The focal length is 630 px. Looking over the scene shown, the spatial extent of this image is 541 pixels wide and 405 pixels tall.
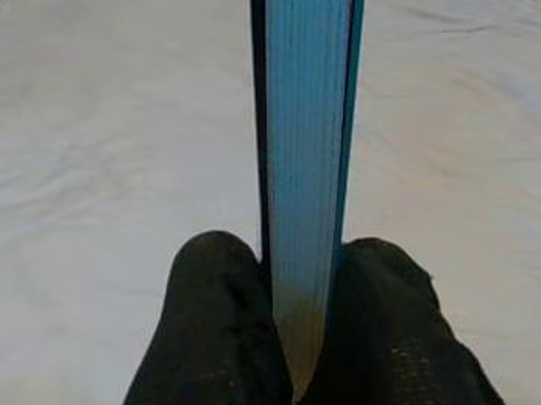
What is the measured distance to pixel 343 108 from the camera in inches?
2.82

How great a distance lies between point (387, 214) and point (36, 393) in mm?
243

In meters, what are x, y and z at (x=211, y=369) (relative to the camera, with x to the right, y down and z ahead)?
(-0.006, 0.017, 0.065)

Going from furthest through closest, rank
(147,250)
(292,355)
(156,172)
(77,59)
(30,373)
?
(77,59), (156,172), (147,250), (30,373), (292,355)

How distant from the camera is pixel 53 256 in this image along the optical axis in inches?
15.62

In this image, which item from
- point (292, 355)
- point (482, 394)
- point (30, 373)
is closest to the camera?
point (482, 394)

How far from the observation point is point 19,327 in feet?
1.139

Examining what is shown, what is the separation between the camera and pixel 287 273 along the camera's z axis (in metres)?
0.080

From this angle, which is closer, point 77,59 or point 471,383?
point 471,383

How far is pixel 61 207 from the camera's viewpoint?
1.448 ft

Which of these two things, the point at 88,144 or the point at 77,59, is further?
the point at 77,59

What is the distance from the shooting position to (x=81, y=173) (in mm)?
479

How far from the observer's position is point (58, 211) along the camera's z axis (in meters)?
0.438

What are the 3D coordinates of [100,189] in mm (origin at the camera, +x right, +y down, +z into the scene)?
(-126, -9, 459)

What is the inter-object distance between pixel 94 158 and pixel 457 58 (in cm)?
36.5

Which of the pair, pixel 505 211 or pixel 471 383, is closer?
pixel 471 383

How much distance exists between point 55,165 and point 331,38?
0.459m

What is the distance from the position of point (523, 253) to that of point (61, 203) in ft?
1.019

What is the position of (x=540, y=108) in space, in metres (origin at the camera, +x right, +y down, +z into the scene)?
(0.224, -0.078, 0.535)

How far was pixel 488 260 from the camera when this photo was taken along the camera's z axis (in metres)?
0.384

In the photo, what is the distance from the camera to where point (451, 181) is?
45.5 cm

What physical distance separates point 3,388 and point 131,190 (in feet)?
0.591

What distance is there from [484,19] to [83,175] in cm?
48.2
